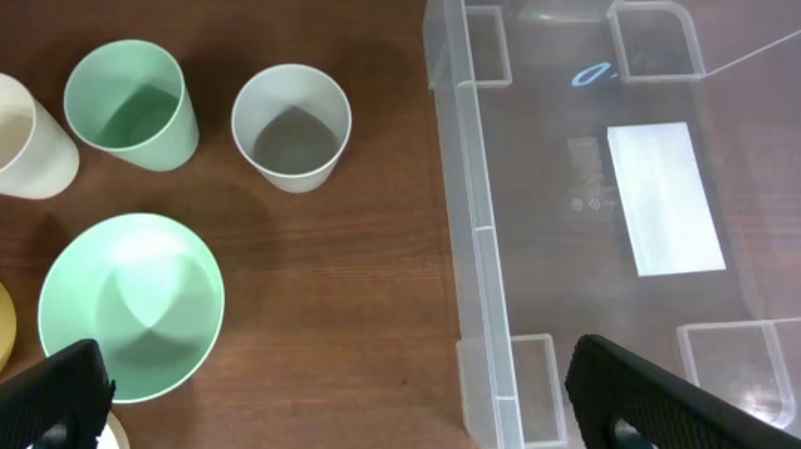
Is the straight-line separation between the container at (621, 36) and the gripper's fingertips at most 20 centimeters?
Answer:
No.
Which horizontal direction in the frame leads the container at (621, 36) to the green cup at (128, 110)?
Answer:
Left.
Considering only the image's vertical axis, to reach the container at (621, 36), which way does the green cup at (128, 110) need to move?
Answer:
Up.
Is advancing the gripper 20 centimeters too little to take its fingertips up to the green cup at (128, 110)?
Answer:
Yes.
